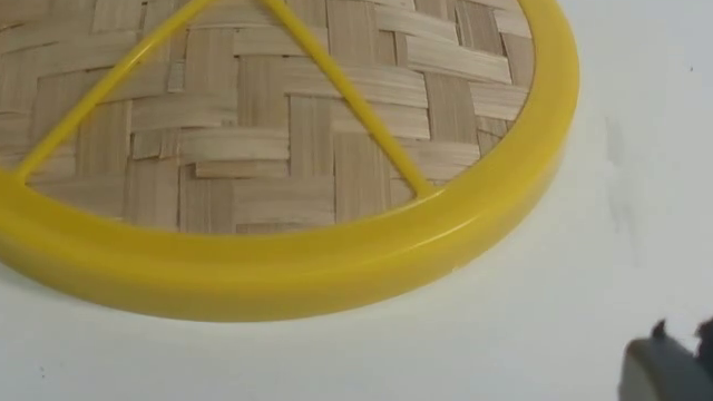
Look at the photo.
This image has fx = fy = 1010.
Now find how far the spot at (543, 377) is from the spot at (399, 85). Use cm. A rough figure will do. Answer: 9 centimeters or so.
Estimate the camera's range to the spot at (192, 162). Use cm. A rough figure will do. Answer: It's 28 centimeters away.
For the log: distance between the spot at (192, 162) and the spot at (489, 163) in cm? A rough figure will do. Answer: approx 8 centimeters
What's the depth to the spot at (68, 134) in cm? A rough figure will do. Answer: About 29 centimeters.
At what distance from the camera does the spot at (489, 163) appear in cm? A rough figure will do. Answer: About 29 centimeters from the camera.
If I'm looking through this camera, how far away is the spot at (399, 85) in cm? A rough figure will do. Answer: Somewhere near 30 centimeters.
What distance is there between the spot at (363, 273) and the spot at (68, 134) in cm? A rough figure will do. Answer: I'd say 9 centimeters.
Quick sanity check: the spot at (363, 273) more than 14 centimeters out from the camera? Reply YES or NO. Answer: YES
